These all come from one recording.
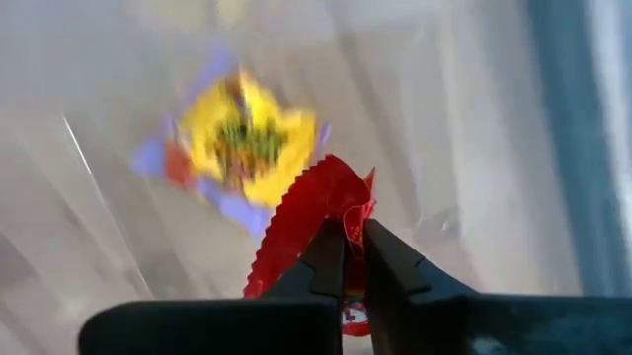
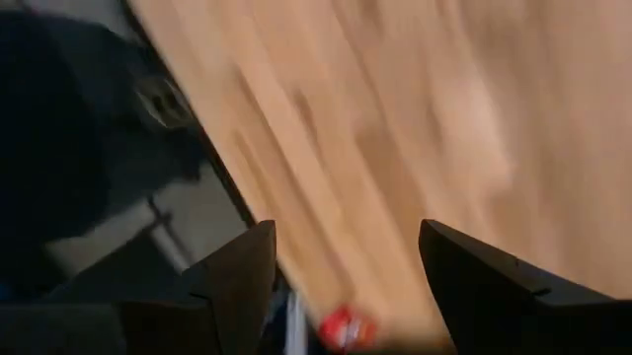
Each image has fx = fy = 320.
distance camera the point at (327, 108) 34.6 centimetres
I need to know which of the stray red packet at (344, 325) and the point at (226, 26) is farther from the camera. The stray red packet at (344, 325)
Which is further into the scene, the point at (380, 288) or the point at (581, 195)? The point at (380, 288)
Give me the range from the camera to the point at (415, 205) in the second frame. 35.3 centimetres
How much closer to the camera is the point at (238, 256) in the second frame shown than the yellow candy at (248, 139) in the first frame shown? 9.5 centimetres
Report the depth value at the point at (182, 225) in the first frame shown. 19.5 centimetres
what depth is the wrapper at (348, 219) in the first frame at 9.6 centimetres
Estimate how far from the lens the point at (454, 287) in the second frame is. 8.4 centimetres
